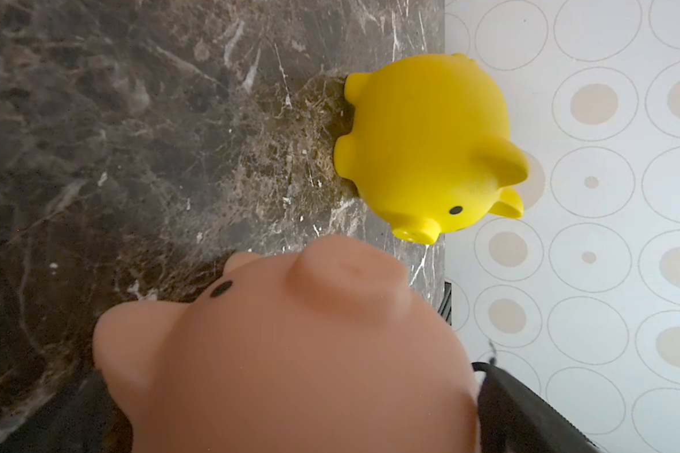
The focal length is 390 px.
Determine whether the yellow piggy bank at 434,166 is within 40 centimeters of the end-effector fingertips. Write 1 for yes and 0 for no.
1
